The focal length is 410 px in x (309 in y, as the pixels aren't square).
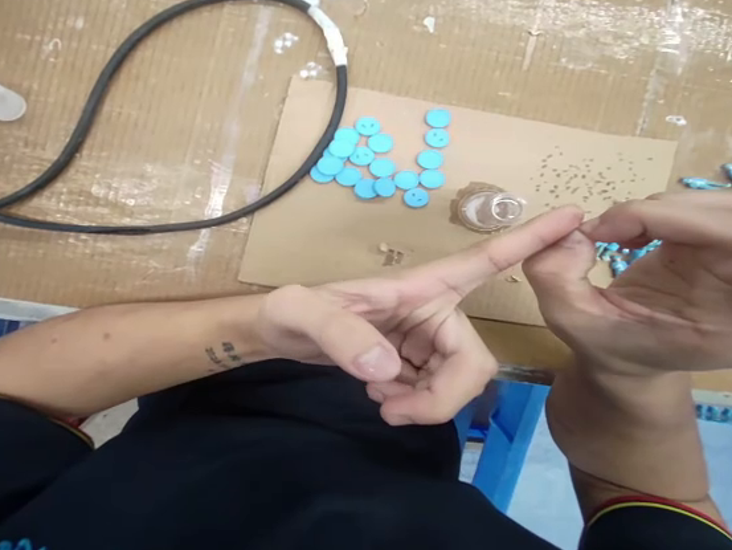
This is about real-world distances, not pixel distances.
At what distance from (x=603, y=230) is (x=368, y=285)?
0.300 feet

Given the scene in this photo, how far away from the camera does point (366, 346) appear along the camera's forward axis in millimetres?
146

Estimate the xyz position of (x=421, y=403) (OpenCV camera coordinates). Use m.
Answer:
(0.018, 0.058, 0.163)

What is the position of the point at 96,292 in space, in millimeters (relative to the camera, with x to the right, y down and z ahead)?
(-191, 17, 283)

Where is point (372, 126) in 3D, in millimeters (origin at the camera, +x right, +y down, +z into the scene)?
(5, -136, 271)

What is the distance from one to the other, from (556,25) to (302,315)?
32.7cm

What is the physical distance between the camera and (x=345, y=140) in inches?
10.61

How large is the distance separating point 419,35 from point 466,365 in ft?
0.928

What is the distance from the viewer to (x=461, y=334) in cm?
17.3

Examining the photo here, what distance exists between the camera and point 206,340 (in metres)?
0.224

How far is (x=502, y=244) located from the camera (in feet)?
0.536

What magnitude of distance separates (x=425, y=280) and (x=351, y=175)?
0.470ft

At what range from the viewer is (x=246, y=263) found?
11.37 inches

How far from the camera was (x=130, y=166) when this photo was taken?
26.1 centimetres

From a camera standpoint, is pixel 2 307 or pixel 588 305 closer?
pixel 588 305

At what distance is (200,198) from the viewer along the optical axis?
27.4 cm

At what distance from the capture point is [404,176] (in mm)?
283

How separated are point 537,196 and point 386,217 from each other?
111 mm

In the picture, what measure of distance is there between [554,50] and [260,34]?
21.2 centimetres
